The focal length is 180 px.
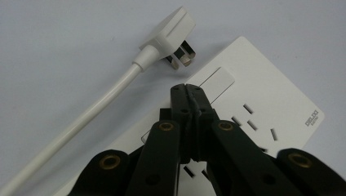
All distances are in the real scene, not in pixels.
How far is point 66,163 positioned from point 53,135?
0.022 metres

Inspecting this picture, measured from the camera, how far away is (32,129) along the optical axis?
122 millimetres

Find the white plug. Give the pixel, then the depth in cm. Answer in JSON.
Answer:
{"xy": [167, 38], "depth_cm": 11.4}

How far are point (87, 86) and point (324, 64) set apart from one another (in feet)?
0.708

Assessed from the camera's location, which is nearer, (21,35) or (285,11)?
(21,35)

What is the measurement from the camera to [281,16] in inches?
7.06

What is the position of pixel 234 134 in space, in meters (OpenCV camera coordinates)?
(0.024, 0.014, 0.069)

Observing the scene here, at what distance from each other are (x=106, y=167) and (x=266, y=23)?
19.0 centimetres

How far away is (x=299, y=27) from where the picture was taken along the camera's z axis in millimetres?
179

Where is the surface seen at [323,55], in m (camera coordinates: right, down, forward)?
(0.148, -0.042, 0.173)

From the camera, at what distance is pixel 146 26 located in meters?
0.156

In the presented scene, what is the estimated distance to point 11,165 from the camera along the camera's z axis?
0.115m

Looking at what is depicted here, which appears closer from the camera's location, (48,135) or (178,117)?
(178,117)

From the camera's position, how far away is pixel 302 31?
0.583 feet

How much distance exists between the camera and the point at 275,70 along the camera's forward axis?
13.1 centimetres

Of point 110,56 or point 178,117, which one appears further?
point 110,56

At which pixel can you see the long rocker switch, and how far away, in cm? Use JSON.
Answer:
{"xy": [215, 81], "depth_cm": 12.1}

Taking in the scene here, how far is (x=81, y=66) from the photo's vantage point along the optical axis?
13.8 cm

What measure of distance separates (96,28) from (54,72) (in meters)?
0.049
